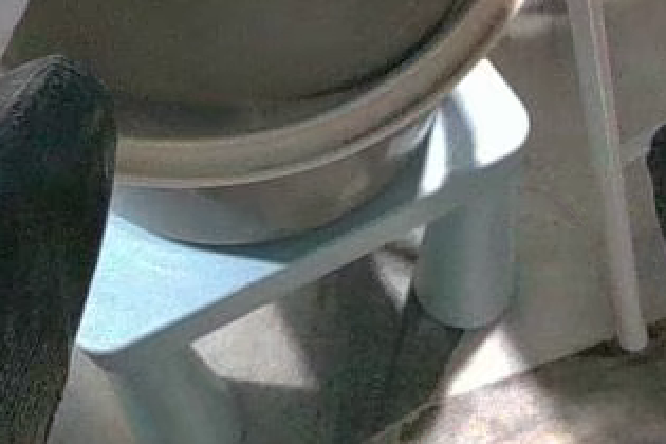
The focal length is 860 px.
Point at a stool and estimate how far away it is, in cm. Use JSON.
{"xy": [163, 290], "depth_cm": 47.2}
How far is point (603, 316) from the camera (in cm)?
74.0
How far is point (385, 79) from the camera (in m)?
0.324
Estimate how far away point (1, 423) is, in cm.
6.8
